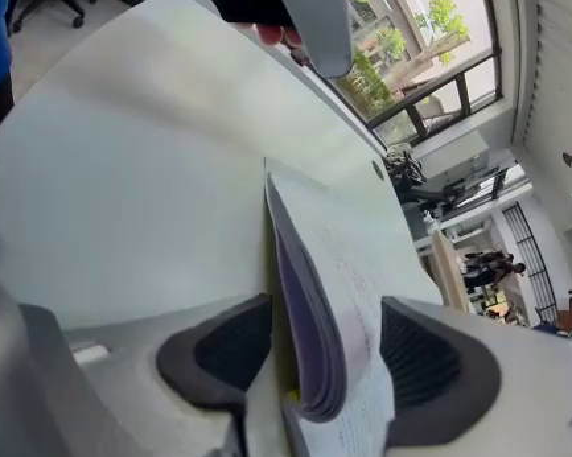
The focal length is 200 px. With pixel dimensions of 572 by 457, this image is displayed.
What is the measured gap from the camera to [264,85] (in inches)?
8.52

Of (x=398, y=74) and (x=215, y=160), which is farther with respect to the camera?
(x=398, y=74)

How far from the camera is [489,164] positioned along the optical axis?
2.63 metres

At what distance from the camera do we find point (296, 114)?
247 millimetres

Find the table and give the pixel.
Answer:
[139, 180]

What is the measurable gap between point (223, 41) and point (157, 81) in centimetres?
13.8

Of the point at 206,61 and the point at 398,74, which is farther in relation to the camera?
the point at 398,74

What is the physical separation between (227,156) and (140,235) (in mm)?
86

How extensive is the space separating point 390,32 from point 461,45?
3.186ft

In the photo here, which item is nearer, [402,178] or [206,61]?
[206,61]

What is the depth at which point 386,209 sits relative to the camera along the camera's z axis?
0.37m

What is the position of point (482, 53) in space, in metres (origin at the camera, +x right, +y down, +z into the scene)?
(2.275, -2.040, 1.066)

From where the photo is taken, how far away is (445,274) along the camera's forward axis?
97.1cm

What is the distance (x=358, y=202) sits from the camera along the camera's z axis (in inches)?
11.31

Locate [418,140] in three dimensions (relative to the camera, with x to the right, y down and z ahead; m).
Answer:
(2.121, -1.398, 2.563)

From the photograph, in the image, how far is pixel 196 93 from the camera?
141 millimetres

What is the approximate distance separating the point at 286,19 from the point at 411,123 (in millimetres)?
3259

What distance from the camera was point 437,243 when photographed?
1.03 metres
